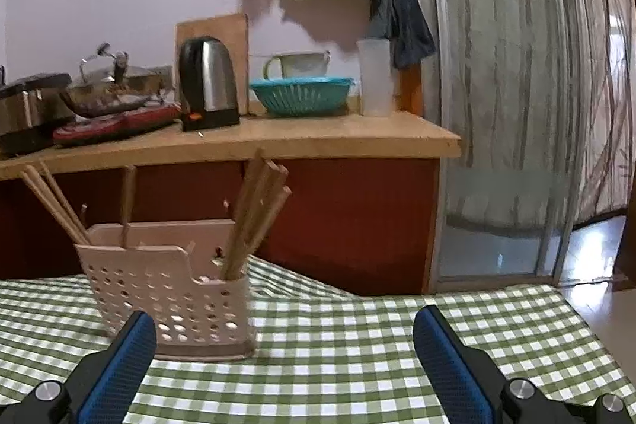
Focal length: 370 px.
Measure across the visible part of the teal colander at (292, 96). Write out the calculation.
Actual size ≈ 23.7 cm
Endpoints: (259, 99), (348, 93)
Size in the image = √((348 - 259)² + (99 - 93)²) = 89 px
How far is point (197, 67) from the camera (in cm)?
76.2
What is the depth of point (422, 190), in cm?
65.3
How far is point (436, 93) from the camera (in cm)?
116.9
